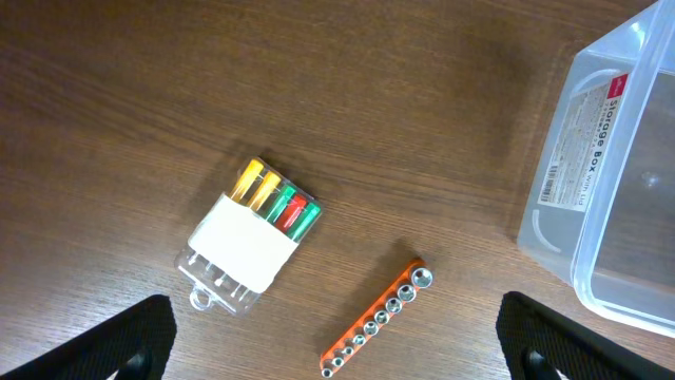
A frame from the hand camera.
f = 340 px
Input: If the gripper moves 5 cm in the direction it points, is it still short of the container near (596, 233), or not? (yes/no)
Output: yes
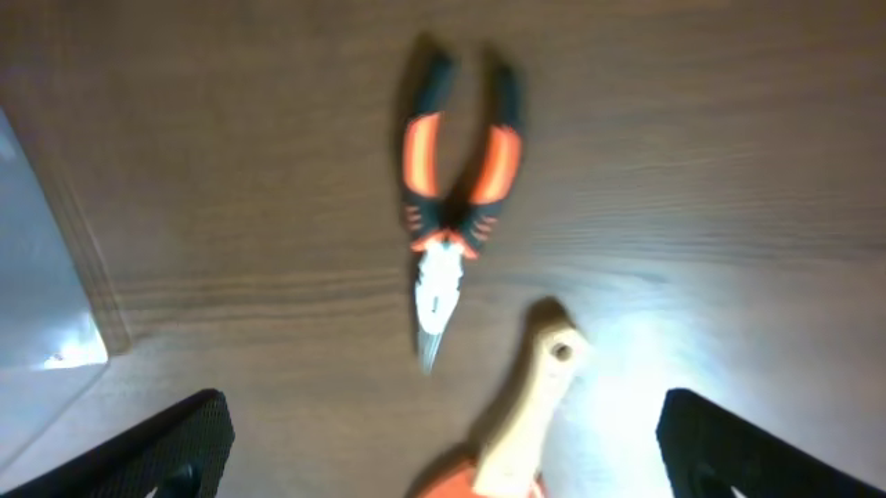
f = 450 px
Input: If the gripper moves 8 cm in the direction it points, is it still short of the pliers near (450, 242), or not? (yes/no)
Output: yes
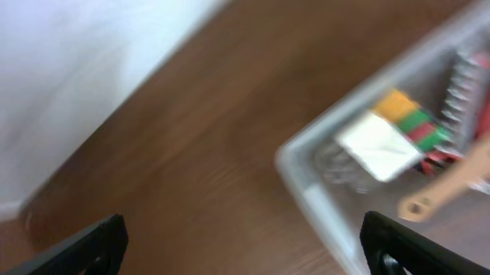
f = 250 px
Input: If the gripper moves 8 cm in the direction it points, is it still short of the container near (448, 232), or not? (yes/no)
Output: yes
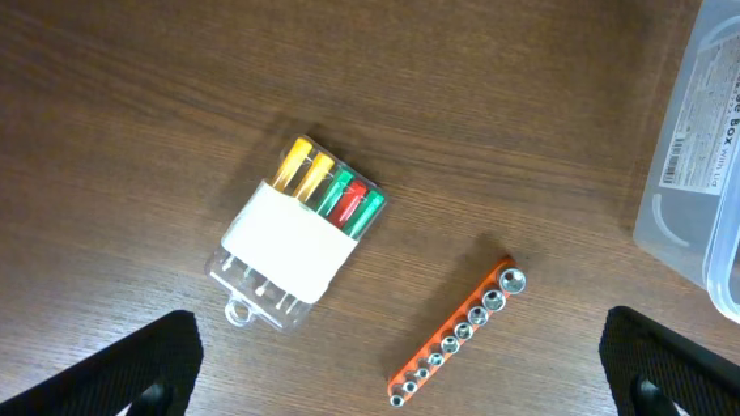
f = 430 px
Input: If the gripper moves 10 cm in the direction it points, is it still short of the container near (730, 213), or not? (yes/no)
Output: no
